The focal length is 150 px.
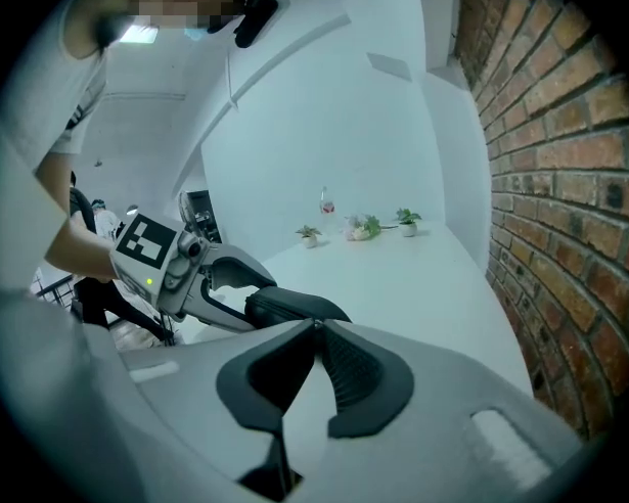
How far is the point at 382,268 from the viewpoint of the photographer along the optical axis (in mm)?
319

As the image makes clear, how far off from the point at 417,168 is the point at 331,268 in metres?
0.67

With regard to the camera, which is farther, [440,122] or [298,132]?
[298,132]

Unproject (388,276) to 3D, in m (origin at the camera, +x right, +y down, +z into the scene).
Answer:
(0.144, 0.050, 0.283)

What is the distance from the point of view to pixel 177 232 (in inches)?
5.88

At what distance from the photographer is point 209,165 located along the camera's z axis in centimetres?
162.4

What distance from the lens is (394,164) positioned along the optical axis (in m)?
0.65

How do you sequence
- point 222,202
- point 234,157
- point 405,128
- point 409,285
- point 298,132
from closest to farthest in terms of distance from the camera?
point 409,285
point 405,128
point 298,132
point 234,157
point 222,202

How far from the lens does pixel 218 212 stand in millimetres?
1840

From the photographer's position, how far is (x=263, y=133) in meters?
1.00

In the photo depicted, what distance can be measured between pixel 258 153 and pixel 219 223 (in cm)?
124.3

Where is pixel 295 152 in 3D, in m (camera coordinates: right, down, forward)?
(-0.136, -0.668, 0.930)

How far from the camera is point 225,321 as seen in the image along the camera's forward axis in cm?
15.2

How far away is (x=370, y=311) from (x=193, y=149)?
9.310ft

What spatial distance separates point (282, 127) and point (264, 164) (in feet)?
1.08

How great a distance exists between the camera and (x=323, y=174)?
883 mm

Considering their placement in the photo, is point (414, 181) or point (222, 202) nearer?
point (414, 181)

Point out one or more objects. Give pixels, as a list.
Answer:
- case [288,304]
